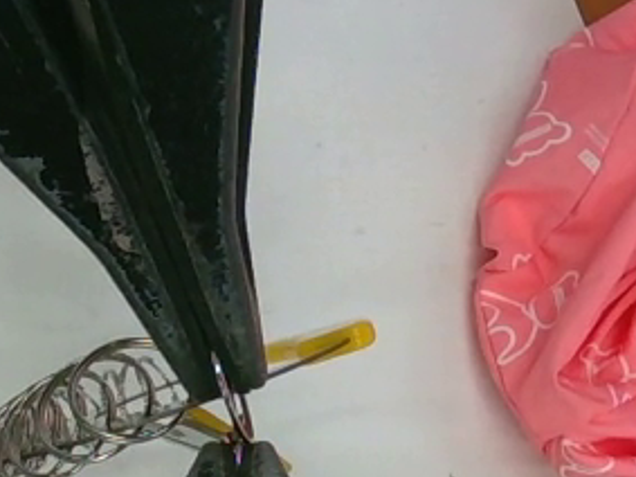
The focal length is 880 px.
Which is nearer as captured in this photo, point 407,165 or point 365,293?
point 365,293

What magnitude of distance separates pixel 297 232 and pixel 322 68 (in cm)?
8.0

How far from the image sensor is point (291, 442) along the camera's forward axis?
0.37 metres

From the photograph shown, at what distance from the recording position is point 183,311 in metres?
0.12

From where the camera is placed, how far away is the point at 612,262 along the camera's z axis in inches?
15.25

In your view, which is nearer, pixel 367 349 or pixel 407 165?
pixel 367 349

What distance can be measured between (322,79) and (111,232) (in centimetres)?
31.6

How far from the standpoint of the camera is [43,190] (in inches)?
4.13

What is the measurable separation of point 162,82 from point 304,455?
0.29 m

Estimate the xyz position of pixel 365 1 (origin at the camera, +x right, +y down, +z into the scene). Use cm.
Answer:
(2.1, -11.2, 44.1)

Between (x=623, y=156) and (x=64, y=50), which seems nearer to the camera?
(x=64, y=50)

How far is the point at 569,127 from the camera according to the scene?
0.42 m

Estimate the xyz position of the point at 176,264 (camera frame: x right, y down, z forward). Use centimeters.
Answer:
(-1.9, 0.4, 11.9)

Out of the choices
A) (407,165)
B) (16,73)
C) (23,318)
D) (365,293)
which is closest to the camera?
(16,73)

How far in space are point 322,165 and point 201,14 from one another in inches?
12.40

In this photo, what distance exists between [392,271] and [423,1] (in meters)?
0.14

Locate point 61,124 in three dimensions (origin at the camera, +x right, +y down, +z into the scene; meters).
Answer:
(-0.029, -0.013, 0.099)

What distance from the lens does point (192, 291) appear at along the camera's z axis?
0.402 ft

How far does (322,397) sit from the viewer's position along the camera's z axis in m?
0.38

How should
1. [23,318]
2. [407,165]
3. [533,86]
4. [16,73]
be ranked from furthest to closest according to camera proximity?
1. [533,86]
2. [407,165]
3. [23,318]
4. [16,73]

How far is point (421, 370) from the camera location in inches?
16.00

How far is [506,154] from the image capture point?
460mm

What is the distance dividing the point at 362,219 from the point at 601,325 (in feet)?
0.41
